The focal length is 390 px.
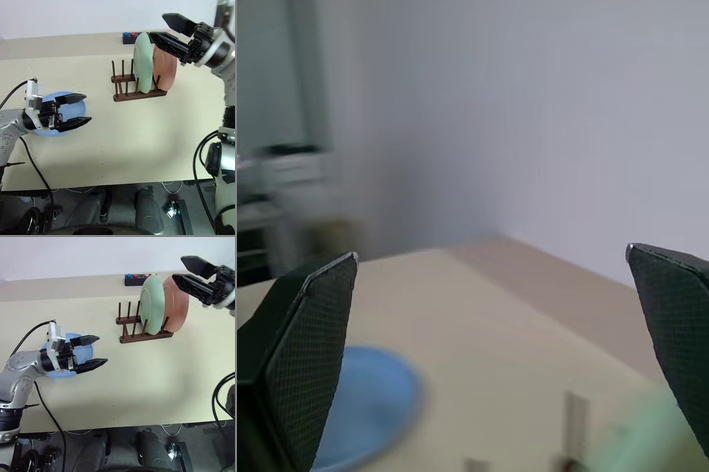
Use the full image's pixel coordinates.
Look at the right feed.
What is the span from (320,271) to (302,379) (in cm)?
2.1

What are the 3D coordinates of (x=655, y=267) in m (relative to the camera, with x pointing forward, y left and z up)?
(0.091, -0.042, -0.007)

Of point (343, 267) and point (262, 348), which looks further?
point (343, 267)

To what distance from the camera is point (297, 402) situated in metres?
0.065

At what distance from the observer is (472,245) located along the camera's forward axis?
0.930m

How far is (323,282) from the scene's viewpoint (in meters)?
0.076

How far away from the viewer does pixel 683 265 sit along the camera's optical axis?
8.1 centimetres

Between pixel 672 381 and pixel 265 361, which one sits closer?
pixel 265 361

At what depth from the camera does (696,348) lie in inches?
3.00

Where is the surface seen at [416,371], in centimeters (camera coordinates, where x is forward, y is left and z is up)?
(49.1, 7.2, -17.1)

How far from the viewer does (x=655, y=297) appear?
92 millimetres

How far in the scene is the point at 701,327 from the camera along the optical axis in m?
0.075

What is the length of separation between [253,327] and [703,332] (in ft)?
0.261

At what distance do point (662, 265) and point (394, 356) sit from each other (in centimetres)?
43.6

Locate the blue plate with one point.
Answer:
(370, 404)

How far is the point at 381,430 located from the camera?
389mm
